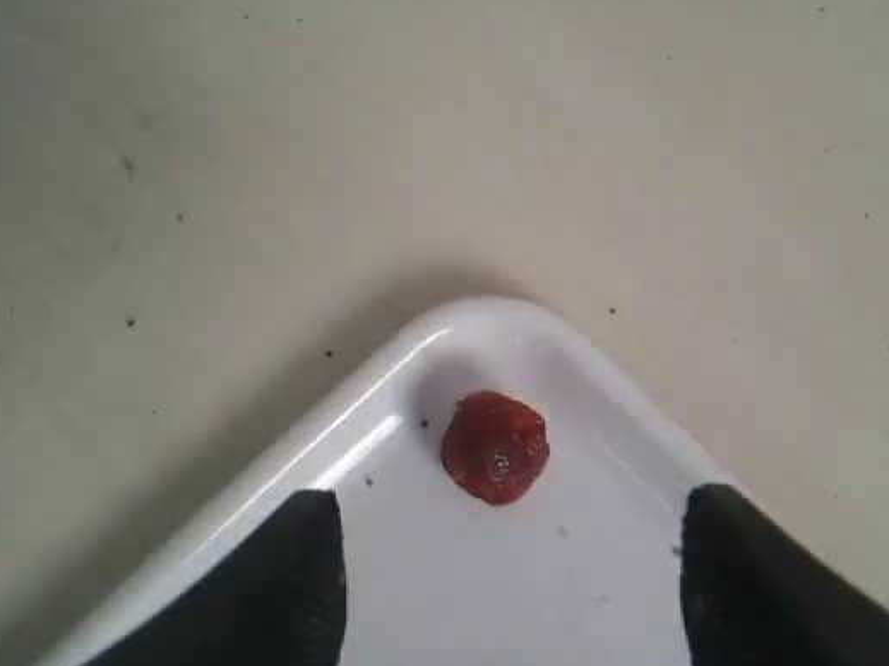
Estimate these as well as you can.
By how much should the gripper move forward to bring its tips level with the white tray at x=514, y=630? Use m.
approximately 0.057 m

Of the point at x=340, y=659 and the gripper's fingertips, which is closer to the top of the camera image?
the gripper's fingertips

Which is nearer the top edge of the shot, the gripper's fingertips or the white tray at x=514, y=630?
the gripper's fingertips

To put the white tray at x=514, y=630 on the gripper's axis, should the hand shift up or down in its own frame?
down

